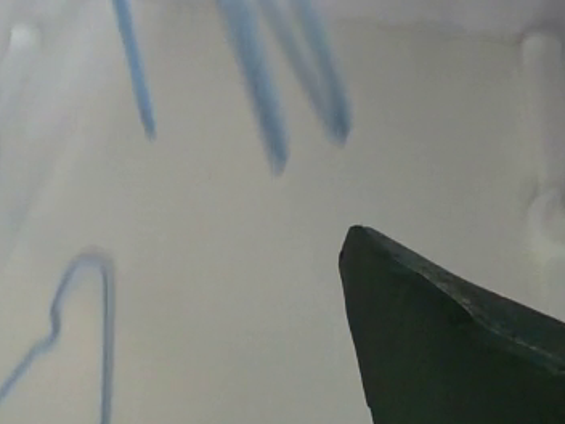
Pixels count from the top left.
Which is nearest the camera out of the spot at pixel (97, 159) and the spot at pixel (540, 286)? the spot at pixel (540, 286)
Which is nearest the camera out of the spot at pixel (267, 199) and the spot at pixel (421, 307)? the spot at pixel (421, 307)
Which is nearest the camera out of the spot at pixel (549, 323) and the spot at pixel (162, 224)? the spot at pixel (549, 323)
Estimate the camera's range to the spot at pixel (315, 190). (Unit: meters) 0.595 meters
